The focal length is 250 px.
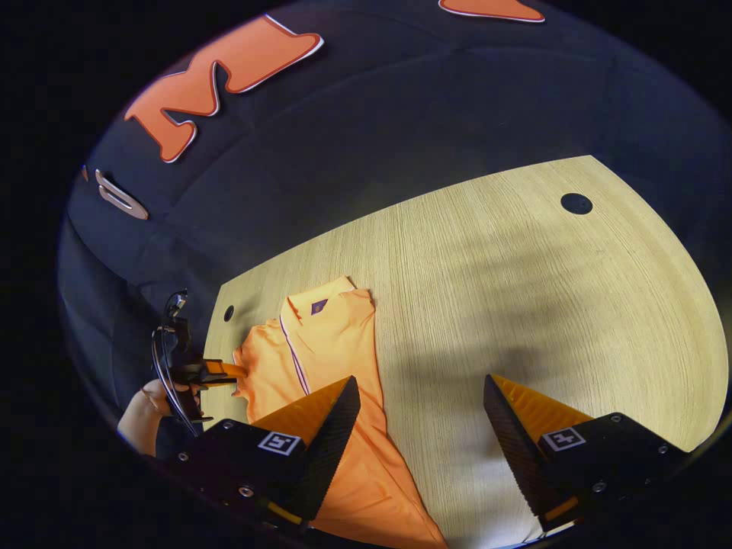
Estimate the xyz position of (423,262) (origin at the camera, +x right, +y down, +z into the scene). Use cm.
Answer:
(8.6, -2.0, 36.0)

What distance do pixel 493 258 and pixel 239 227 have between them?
51.9 cm

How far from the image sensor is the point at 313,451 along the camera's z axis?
71mm

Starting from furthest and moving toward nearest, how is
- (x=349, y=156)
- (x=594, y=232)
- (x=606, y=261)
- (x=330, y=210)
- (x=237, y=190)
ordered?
(x=330, y=210)
(x=237, y=190)
(x=349, y=156)
(x=594, y=232)
(x=606, y=261)

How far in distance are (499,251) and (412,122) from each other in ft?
0.814

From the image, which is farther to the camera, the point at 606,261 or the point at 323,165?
the point at 323,165

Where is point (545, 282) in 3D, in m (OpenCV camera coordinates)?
(0.217, 0.010, 0.240)

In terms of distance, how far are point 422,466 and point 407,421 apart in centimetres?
7.1

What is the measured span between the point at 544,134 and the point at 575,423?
449mm

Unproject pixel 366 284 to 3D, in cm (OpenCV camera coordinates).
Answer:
(0.0, 1.9, 39.8)

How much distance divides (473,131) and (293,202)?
350 mm

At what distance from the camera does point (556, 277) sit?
23.4 centimetres

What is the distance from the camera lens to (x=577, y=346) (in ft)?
0.589

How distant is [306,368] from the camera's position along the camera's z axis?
0.362 metres

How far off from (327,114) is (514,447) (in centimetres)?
41.6

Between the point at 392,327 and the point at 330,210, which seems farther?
the point at 330,210

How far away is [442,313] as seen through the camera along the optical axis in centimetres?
29.6

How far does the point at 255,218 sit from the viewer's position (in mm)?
481

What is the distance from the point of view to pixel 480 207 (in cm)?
35.9

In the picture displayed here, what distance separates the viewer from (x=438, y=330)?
287 mm

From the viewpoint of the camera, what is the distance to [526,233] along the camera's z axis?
0.947 ft

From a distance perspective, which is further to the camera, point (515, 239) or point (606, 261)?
point (515, 239)

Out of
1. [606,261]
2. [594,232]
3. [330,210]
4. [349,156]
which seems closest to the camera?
[606,261]
